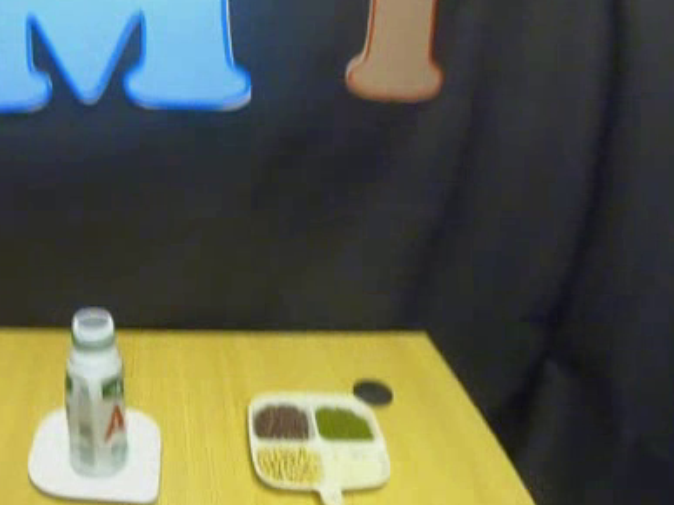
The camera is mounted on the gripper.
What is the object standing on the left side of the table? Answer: It is a whitish bottle with green and red markings.
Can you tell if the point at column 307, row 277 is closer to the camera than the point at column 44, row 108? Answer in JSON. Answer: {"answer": false}
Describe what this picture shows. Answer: A yellowish wooden table holds a bottle on a white mat, a white divided dish filled with what look like beans or grains, and a small dark disc, with a dark curtain and large blue and orange letters behind.
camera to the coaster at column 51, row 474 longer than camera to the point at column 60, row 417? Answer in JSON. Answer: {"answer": false}
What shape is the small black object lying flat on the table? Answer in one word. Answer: Round
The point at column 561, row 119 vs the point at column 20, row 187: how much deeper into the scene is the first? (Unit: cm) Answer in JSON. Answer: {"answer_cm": 11.0}
